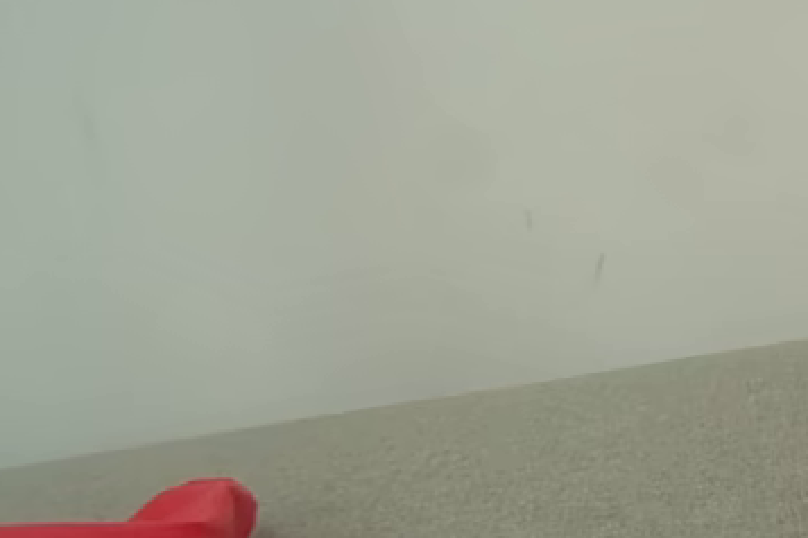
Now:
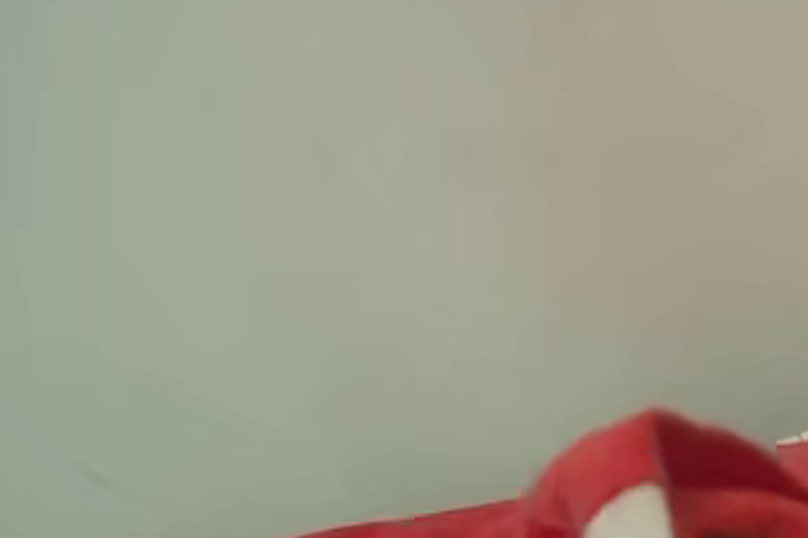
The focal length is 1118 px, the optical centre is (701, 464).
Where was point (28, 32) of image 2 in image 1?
out of view
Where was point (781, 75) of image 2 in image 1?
[501, 179]
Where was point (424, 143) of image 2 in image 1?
[233, 190]
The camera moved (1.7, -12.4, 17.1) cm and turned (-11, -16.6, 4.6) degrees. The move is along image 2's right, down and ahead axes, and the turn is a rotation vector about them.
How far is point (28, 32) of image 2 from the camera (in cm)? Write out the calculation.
In image 1: out of view, so can't triangulate
Estimated depth ≈ 44.9 cm
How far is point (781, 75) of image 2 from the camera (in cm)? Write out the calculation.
In image 1: (501, 179)
Lens distortion: small
With the camera's turn undone = (501, 179) rotated by (11, 16.6, -4.6) degrees = (793, -55)
Disparity in y = -55 − 75 = -130 px
Pixels from centre = -55 − 464 = -519 px
Depth = (focal length × move down − pixels from centre × move ahead) / disparity = (1118 × (-12.4) − (-519) × 17.1) / (-130) = (-13863.2 − (-8874.9)) / (-130) = -4988.3 / (-130) = 38.4 cm
